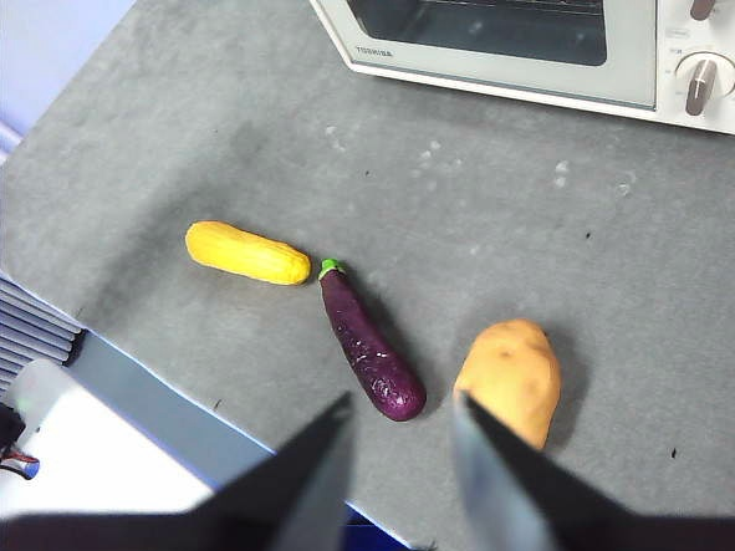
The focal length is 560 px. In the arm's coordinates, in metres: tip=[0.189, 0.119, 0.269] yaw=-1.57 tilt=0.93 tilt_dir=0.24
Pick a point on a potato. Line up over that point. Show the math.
Potato: pixel (509, 377)
Spot straight below the gripper: (528, 540)
Gap right in the image ≈ 0.003 m
Gap up in the image ≈ 0.084 m
Image right, in the arm's axes = (cos(yaw), sin(yaw)) = (cos(-1.57), sin(-1.57)) = (0.001, -1.000)
Image up, in the arm's axes = (-sin(yaw), cos(yaw)) = (1.000, 0.001)
Move = gap right × image right + gap up × image up = 0.003 × (0.001, -1.000) + 0.084 × (1.000, 0.001) = (0.084, -0.003) m
New position = tip + move = (0.189, 0.119) + (0.084, -0.003) = (0.273, 0.116) m
Distance to move = √(0.084² + (-0.003)²) = 0.084 m
Lined up to begin with (within 0.02 m)? 0.084 ≥ 0.02, so no
